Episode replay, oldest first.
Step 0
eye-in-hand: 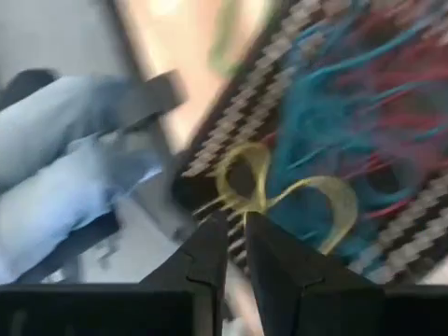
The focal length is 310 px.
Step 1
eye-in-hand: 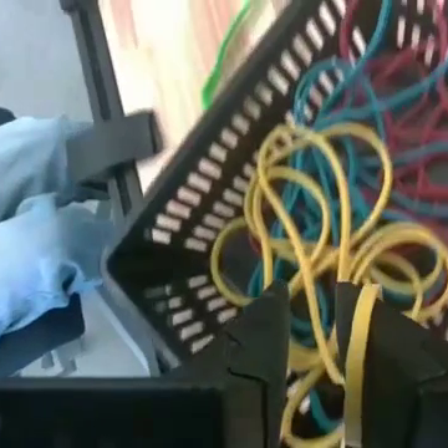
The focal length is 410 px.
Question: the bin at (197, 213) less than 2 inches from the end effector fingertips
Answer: No.

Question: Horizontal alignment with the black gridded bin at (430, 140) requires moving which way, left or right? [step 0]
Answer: Right.

